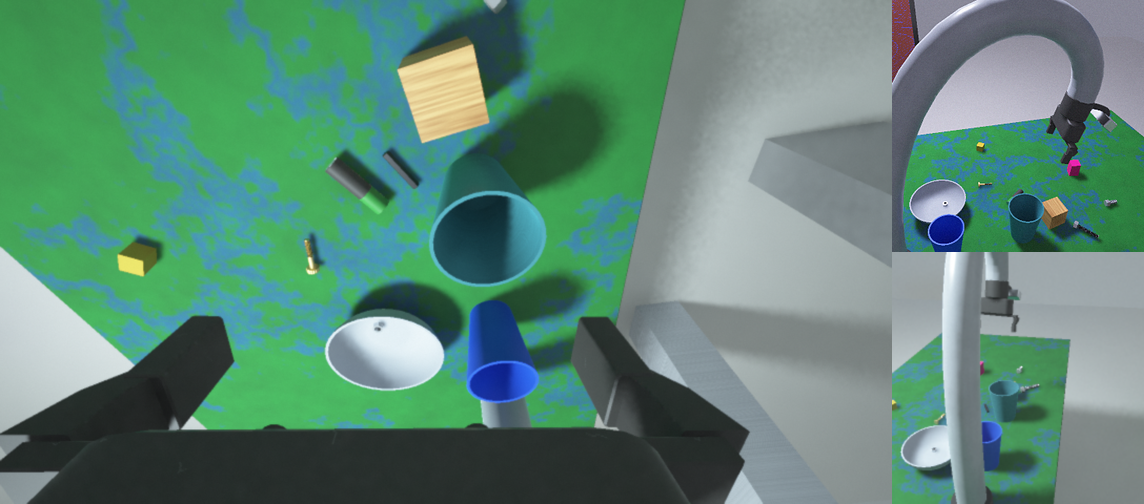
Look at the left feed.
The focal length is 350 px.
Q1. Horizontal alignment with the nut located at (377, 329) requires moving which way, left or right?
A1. Left

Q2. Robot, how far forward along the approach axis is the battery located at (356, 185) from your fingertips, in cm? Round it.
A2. Around 25 cm

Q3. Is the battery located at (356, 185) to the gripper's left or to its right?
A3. Left

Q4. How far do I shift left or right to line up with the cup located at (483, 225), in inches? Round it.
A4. Right by 2 in

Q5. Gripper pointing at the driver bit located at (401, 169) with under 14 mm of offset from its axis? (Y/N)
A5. N

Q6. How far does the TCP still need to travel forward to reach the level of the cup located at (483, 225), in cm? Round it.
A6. Around 24 cm

